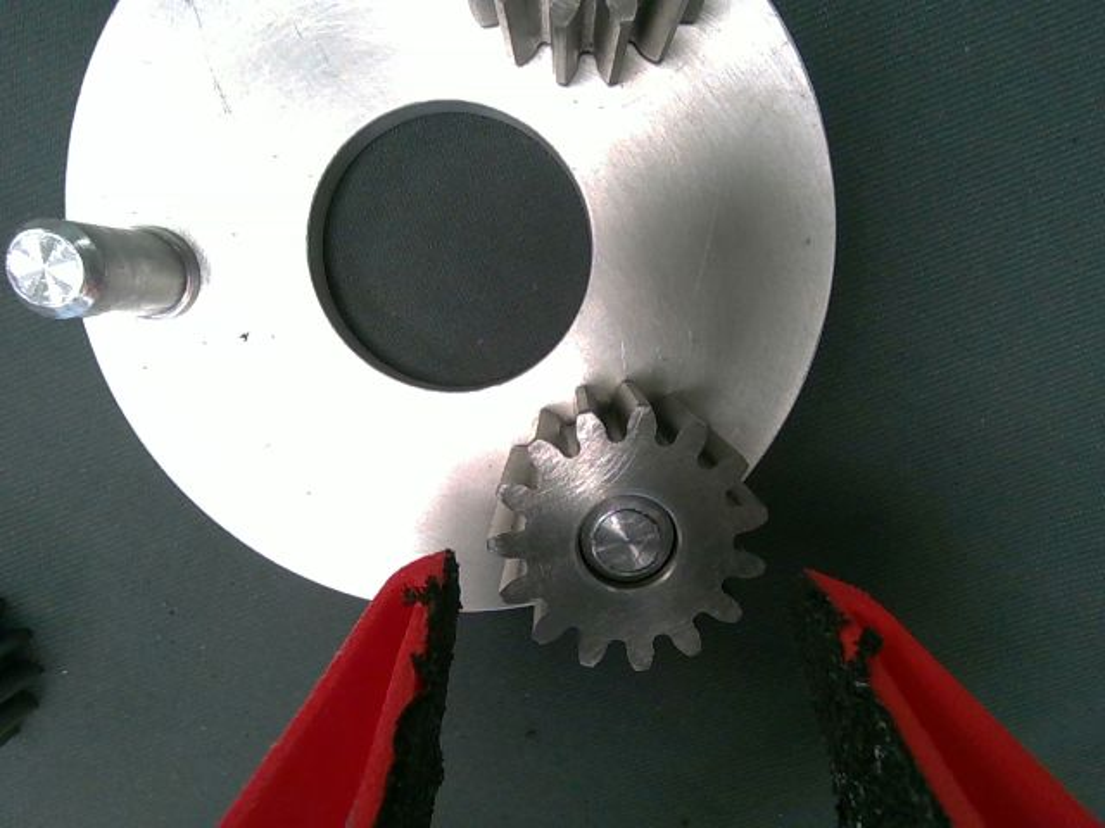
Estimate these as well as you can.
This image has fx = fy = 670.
the round silver carrier disc camera distance = 5 inches
the pin depth from viewpoint = 4 inches
